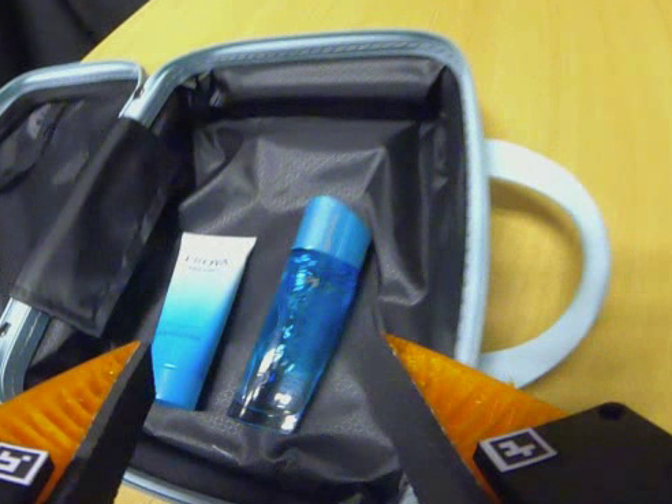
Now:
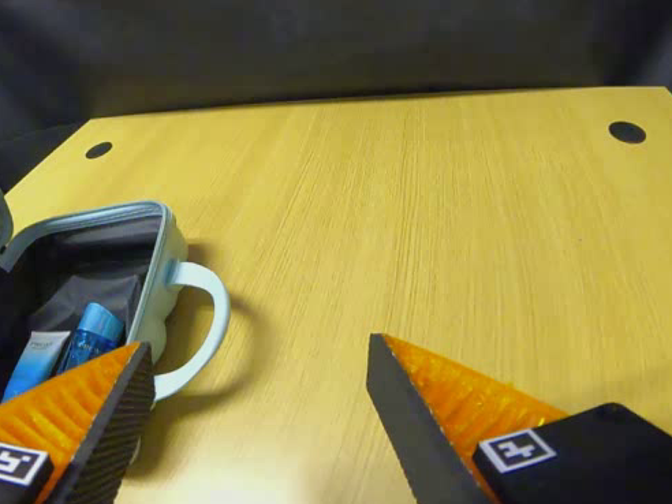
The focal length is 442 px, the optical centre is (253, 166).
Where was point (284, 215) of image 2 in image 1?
[551, 82]
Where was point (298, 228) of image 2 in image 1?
[575, 103]
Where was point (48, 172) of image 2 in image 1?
[170, 5]
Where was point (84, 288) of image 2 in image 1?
[281, 164]
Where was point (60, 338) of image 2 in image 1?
[244, 245]
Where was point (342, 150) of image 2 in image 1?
[585, 18]
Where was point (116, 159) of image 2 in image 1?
out of view
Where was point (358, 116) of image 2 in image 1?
out of view
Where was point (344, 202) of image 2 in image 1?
[615, 80]
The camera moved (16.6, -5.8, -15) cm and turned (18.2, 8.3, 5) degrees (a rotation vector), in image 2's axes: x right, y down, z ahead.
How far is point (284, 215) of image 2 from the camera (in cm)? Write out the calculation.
Same point in image 1: (551, 82)
Lens distortion: too large to triangulate
Depth ≈ 50.3 cm
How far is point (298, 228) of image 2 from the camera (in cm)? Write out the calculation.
Same point in image 1: (575, 103)
Lens distortion: too large to triangulate
Depth ≈ 47.6 cm
